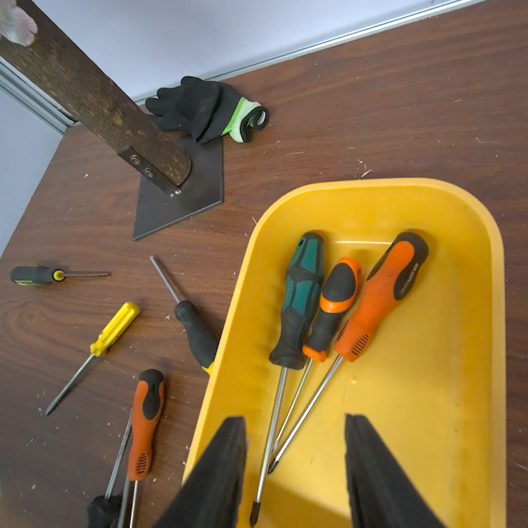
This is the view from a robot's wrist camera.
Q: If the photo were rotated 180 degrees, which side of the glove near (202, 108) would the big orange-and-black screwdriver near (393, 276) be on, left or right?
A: Left
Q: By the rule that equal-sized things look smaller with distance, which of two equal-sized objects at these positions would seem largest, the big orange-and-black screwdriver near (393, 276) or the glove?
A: The big orange-and-black screwdriver
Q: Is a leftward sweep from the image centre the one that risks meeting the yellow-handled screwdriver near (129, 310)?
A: Yes
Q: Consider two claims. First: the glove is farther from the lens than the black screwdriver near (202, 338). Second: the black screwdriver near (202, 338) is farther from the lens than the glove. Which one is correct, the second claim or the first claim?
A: The first claim
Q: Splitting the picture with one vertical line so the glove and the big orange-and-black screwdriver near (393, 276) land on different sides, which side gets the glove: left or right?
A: Left
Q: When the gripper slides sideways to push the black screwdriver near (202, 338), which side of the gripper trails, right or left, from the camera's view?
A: Right
